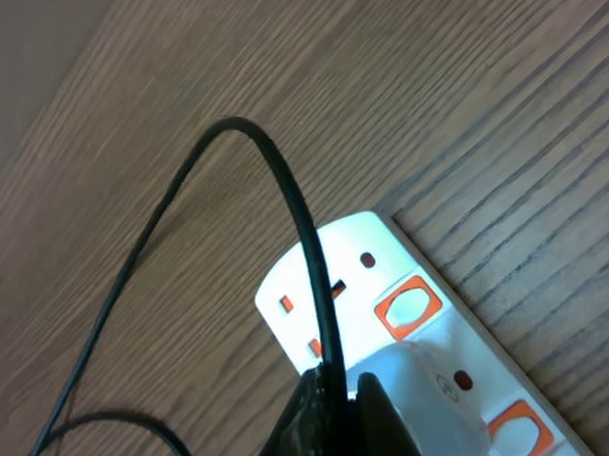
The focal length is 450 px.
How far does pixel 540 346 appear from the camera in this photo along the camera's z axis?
152 millimetres

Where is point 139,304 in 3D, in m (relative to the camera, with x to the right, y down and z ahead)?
(-0.096, 0.045, 0.274)

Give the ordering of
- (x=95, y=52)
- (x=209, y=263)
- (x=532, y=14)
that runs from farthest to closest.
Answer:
1. (x=95, y=52)
2. (x=209, y=263)
3. (x=532, y=14)

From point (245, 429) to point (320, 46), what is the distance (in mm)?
192

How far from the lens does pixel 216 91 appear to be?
257mm

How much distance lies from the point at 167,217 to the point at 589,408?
227 millimetres

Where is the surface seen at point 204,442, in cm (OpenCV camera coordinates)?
(-5.1, 11.1, 23.5)

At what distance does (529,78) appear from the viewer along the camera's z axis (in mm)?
163

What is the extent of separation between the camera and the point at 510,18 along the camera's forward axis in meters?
0.169

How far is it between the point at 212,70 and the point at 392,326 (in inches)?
7.15

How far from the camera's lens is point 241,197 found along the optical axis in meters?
0.239

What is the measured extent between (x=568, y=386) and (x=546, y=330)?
0.066 ft

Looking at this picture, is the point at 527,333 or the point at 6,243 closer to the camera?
the point at 527,333

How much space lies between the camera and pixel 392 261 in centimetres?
16.4

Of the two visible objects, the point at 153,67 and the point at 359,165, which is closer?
the point at 359,165

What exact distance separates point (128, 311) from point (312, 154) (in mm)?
151

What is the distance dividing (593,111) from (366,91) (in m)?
0.094

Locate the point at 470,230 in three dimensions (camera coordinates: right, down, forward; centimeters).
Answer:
(6.6, 0.1, 17.0)

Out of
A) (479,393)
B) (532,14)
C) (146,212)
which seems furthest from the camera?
(146,212)

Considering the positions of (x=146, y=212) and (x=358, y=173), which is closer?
(x=358, y=173)

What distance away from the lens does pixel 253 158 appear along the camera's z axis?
0.237 m

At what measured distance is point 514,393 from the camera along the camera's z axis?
138 millimetres

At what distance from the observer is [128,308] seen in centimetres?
27.9
